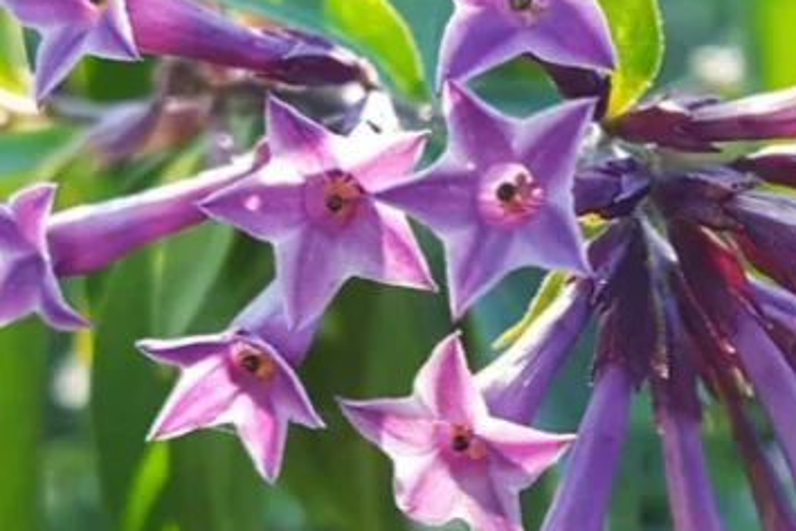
Question: Jaw opening for the star-shaped flower at [327, 210], in centimeters? Number only.
Answer: 1.4

Question: Estimate the true distance between the green leaf at [163, 502] and the star-shaped flower at [327, 210]. Use centimeters. Number only.
Answer: 5.6

